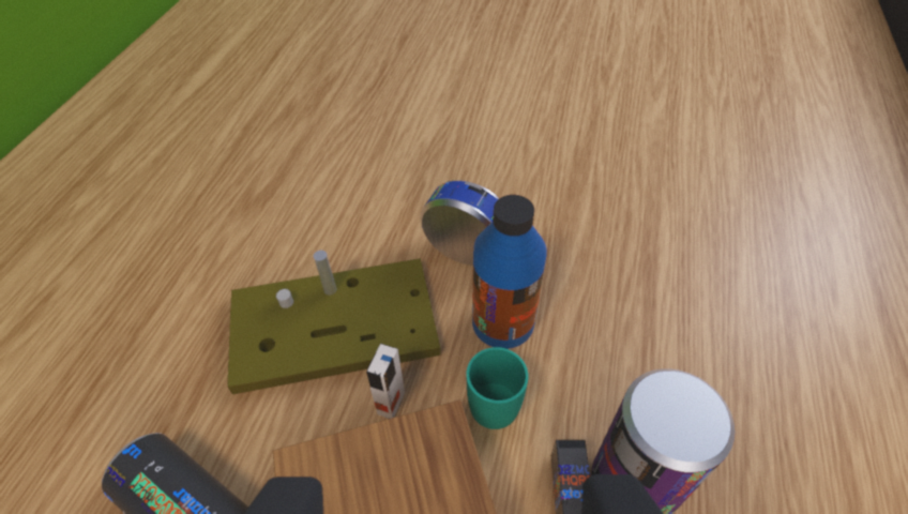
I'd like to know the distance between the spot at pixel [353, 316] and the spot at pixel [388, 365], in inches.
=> ~4 inches
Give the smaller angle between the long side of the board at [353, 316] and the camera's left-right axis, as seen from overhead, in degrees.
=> ~12 deg
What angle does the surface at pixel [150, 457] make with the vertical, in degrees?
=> ~70 deg
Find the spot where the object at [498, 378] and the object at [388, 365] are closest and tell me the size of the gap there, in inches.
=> ~2 inches
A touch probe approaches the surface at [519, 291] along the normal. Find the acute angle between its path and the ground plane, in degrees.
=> ~0 deg
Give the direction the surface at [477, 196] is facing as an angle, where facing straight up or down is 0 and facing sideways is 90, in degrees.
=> ~15 deg
